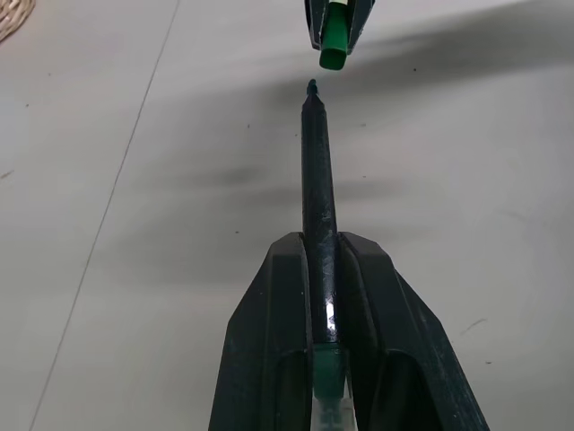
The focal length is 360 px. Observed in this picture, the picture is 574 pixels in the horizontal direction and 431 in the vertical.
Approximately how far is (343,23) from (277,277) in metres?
0.110

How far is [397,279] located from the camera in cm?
7.1

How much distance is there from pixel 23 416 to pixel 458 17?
1.337 feet

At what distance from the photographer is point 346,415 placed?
75 mm

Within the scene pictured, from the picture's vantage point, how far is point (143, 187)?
270mm

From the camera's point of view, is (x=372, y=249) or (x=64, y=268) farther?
(x=64, y=268)

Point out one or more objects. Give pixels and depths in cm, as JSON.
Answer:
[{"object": "marker", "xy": [318, 189], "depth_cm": 10.0}]

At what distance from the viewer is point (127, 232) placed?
9.89 inches

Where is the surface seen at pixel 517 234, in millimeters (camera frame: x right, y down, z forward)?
(124, 10, 188)

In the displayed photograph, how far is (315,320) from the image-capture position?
79mm

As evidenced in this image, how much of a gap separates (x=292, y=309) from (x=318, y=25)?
11.8cm

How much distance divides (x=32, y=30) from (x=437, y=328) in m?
0.602

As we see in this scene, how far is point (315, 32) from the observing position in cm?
13.9

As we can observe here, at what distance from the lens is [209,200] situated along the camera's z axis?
247 mm

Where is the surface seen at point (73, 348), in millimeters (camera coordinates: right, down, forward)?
(-131, 81, 214)

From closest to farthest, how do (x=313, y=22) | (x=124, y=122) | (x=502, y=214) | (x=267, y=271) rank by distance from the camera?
(x=267, y=271) < (x=313, y=22) < (x=502, y=214) < (x=124, y=122)

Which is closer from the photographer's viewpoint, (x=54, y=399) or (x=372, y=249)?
(x=372, y=249)

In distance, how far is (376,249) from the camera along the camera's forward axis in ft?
0.267
